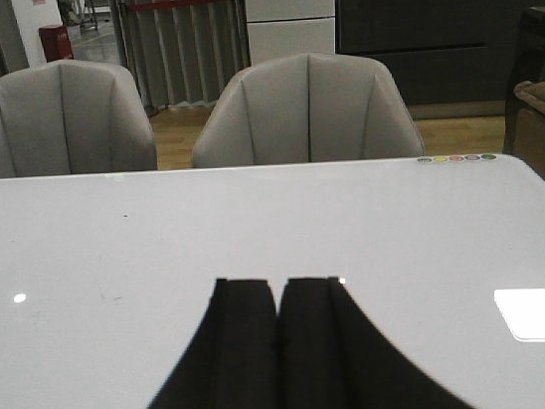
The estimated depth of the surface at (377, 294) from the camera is 56.8cm.
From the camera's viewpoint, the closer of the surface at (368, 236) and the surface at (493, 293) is the surface at (493, 293).
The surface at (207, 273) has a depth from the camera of 63.2cm.
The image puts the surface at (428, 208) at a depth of 73.9cm.
